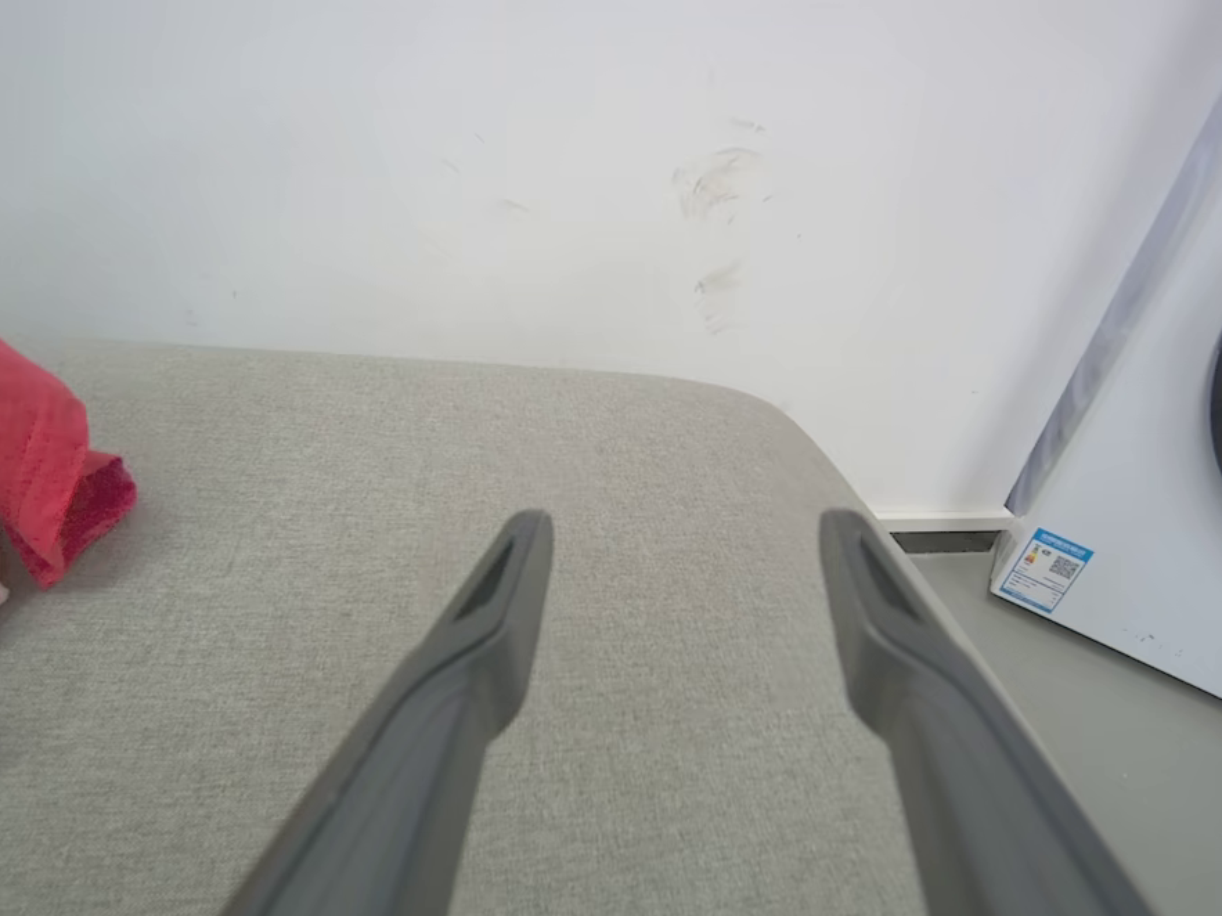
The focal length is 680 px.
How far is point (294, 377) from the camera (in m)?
0.40
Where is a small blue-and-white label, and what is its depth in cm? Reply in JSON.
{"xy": [1049, 562], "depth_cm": 82.0}
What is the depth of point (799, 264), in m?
0.70
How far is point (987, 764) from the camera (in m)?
0.07
